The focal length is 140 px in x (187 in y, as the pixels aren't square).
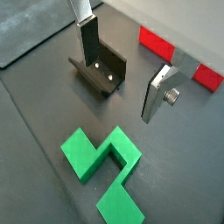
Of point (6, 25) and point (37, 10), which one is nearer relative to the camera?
point (6, 25)

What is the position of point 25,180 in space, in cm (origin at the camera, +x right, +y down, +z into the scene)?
(-13.3, 8.2, 21.5)

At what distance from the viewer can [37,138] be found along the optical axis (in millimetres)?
294

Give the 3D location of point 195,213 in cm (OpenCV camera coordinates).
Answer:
(14.4, 12.9, 22.7)

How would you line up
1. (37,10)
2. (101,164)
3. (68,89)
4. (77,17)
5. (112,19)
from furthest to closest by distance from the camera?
(112,19)
(37,10)
(68,89)
(101,164)
(77,17)

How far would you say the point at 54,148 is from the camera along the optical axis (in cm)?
28.3

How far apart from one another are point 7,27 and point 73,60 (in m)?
0.217

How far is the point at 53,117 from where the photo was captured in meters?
0.316

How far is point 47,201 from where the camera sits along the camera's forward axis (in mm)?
211

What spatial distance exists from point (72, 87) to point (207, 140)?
1.060ft

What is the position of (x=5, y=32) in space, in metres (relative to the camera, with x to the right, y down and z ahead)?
(-0.293, -0.167, 0.382)

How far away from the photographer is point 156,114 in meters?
0.312

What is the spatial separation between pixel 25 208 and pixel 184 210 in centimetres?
25.1

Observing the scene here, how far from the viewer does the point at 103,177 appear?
0.256 metres

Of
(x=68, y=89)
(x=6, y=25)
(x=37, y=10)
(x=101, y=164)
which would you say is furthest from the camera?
(x=37, y=10)

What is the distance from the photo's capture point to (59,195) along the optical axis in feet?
0.749

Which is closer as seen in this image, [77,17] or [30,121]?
[77,17]

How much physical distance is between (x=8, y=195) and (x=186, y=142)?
316mm

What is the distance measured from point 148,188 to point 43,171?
191mm

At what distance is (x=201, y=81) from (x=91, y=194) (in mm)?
327

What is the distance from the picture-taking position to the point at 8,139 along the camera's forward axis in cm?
24.9

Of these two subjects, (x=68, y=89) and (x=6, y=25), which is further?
(x=6, y=25)

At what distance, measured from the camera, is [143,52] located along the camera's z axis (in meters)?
0.404
